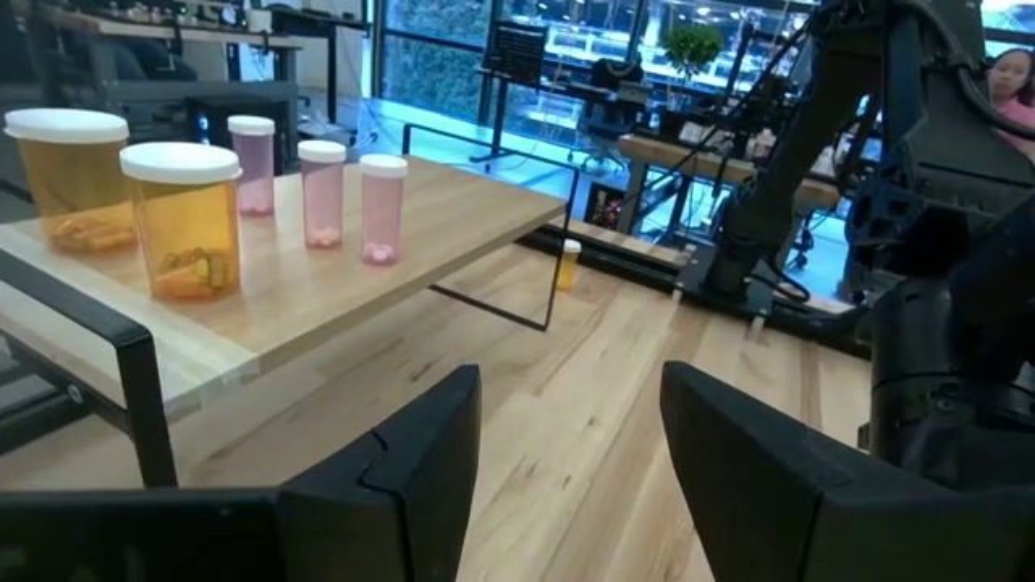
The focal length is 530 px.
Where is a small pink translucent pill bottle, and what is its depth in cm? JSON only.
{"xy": [382, 167], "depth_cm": 29.4}
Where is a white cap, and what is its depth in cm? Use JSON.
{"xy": [164, 162], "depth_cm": 22.0}
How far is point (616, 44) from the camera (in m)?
3.708
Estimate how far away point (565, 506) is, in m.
0.362
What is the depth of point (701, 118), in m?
2.026
